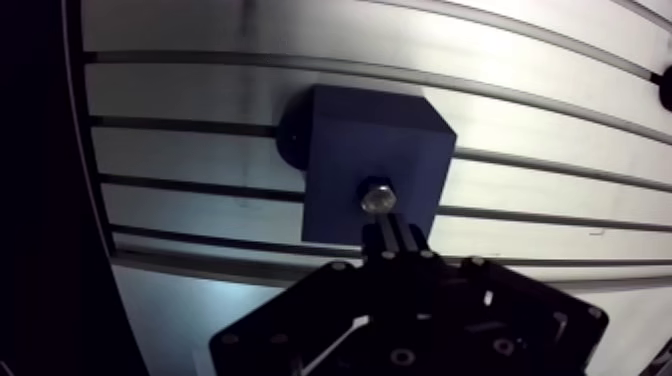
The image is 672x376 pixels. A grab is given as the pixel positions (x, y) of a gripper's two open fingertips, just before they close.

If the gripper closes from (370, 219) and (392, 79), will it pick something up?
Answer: Yes

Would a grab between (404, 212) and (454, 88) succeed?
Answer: Yes

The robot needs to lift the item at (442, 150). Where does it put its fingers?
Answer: [[367, 76], [372, 216]]

